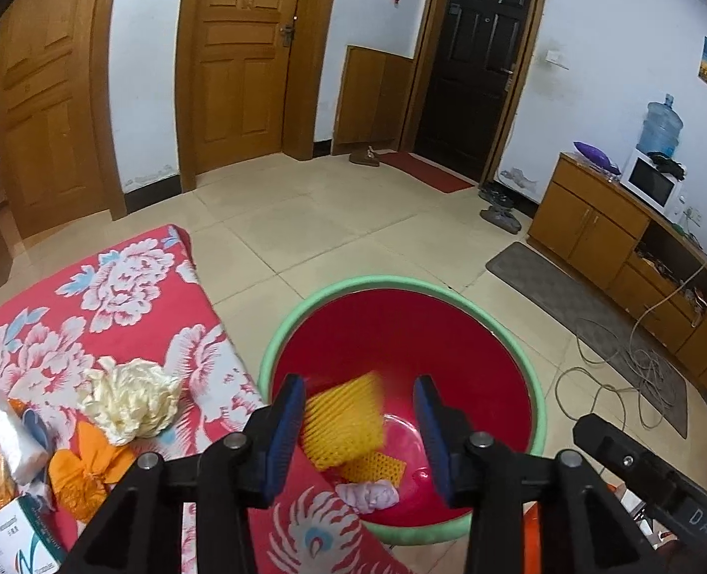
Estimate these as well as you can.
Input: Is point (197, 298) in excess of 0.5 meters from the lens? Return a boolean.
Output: false
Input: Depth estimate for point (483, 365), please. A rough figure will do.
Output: 0.3 meters
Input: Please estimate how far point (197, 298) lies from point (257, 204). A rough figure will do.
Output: 1.4 meters
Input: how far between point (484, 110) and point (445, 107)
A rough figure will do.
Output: 0.4 meters
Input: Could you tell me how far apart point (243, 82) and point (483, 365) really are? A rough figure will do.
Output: 2.1 meters
